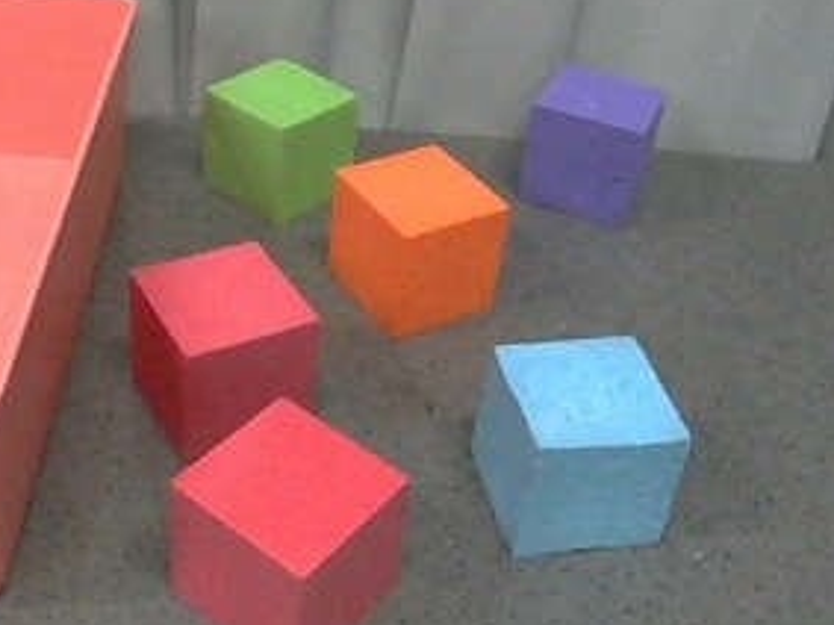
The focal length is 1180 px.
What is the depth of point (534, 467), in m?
0.428
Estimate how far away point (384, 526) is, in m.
0.404
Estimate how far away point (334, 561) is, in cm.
38.1
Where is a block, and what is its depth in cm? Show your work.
Location: (287, 514)
Endpoints: (213, 624), (353, 442)
Apparent span = sqrt((353 - 213)^2 + (624 - 442)^2) = 230 px
True span: about 8.0 cm
Distance from the camera = focal length * true span / apparent span = 1180 * 8.0 / 230 = 41.0 cm
